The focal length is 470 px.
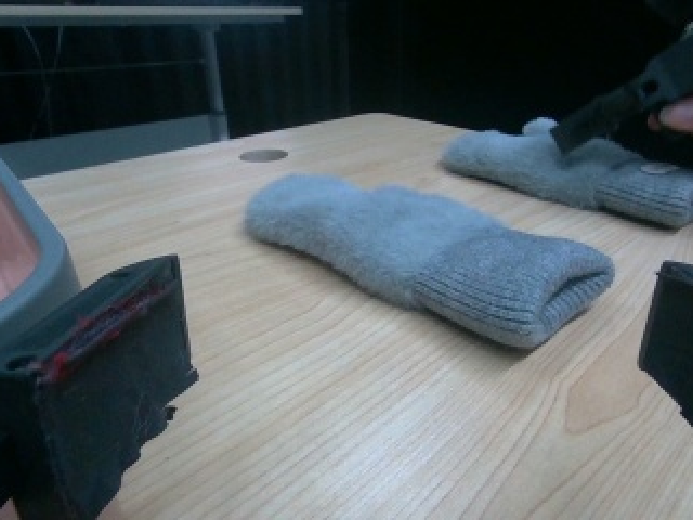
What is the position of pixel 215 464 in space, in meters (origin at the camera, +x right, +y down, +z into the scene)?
(-0.044, 0.069, 0.159)

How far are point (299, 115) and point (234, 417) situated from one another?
128.3cm

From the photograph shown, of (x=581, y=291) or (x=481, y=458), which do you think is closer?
(x=481, y=458)

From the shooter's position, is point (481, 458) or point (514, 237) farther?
point (514, 237)

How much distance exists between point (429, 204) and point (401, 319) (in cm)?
8.7

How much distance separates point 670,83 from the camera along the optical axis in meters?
0.286

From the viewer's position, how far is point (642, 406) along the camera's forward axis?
0.570ft

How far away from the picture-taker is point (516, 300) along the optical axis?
18.9 centimetres

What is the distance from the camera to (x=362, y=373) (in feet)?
0.647

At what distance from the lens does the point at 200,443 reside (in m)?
0.168

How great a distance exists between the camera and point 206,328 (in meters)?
0.229

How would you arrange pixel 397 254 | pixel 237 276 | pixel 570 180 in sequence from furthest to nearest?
pixel 570 180
pixel 237 276
pixel 397 254

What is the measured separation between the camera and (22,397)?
0.055m

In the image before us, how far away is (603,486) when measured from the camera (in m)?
0.145

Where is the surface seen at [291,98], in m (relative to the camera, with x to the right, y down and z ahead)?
(-0.153, -0.454, 1.332)

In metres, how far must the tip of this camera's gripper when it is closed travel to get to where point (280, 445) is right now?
0.087

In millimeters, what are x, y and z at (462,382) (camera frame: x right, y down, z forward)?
(47, 50, 190)

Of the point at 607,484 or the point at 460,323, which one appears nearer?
the point at 607,484

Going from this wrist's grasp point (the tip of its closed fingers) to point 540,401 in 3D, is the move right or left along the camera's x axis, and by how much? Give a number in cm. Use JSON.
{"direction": "right", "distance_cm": 6.0}

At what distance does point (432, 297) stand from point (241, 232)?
0.525 ft

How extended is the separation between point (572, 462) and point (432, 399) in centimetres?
5.3

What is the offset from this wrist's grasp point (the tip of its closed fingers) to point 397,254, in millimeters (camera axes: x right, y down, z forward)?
(11, -10, 126)

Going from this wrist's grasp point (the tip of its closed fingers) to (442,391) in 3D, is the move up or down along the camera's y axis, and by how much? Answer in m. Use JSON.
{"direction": "down", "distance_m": 0.045}

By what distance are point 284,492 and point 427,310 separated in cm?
11.8

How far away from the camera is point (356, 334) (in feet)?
0.728

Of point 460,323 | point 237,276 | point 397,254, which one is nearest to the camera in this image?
point 460,323

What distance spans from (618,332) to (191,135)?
116.8 centimetres
